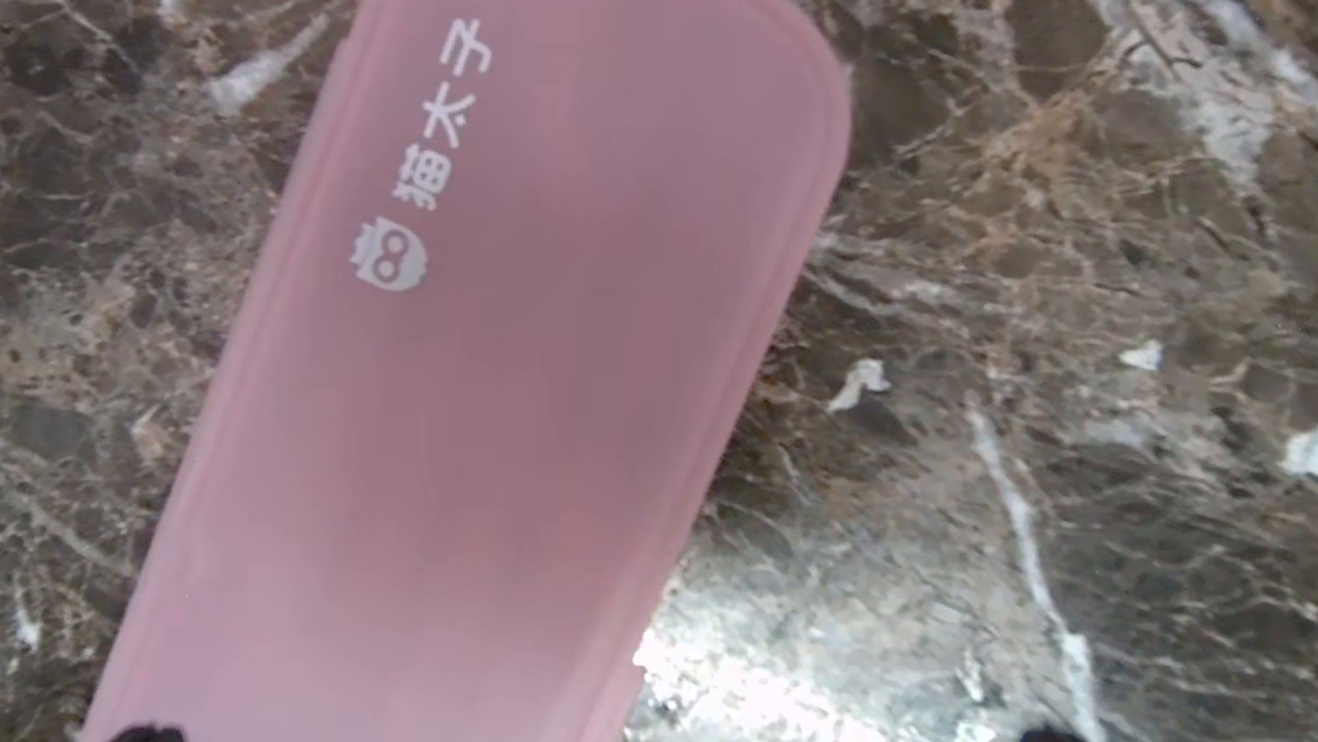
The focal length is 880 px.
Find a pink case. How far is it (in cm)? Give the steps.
Position in the image: (496, 451)
Opposite edges: (201, 414), (661, 594)
Size in pixels = √((661 - 201)² + (594 - 414)²) = 494 px
Real size ≈ 7.3 cm
Distance = focal length × real size / size in pixels = 880 × 7.3 / 494 = 13.0 cm
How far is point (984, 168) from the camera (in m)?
0.143
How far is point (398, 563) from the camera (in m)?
0.130
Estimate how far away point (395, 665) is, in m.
0.132
